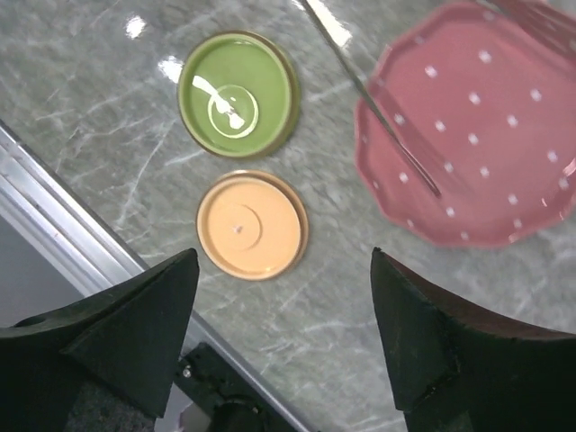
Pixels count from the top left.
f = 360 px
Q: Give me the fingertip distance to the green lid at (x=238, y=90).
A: about 21.5 centimetres
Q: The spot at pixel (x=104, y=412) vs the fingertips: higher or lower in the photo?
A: lower
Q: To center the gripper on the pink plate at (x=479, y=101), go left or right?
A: right
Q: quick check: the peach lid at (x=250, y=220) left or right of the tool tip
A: left
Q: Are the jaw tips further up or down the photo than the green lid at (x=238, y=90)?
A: down
